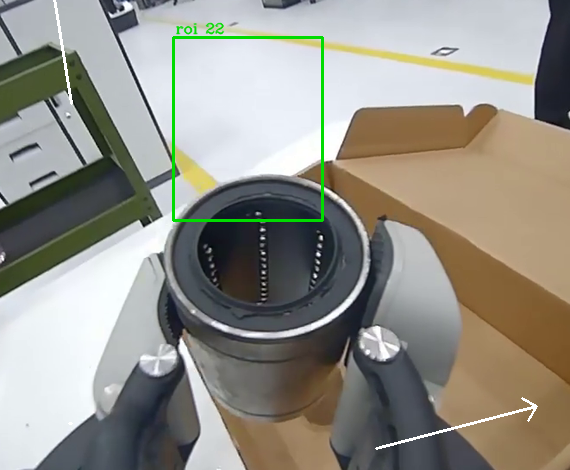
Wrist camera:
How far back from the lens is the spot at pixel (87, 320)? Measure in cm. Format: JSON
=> {"answer_cm": 45.4}
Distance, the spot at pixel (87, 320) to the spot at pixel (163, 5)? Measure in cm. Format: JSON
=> {"answer_cm": 603.6}
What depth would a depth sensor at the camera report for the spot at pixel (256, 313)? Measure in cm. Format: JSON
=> {"answer_cm": 9.7}
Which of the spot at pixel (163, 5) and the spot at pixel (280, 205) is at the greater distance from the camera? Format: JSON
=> {"answer": "spot at pixel (163, 5)"}
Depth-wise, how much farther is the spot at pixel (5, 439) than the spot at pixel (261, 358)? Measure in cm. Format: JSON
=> {"answer_cm": 26.4}
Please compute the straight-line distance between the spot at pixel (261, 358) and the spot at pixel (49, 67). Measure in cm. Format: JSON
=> {"answer_cm": 86.4}
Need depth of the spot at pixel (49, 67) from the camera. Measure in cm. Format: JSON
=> {"answer_cm": 76.4}
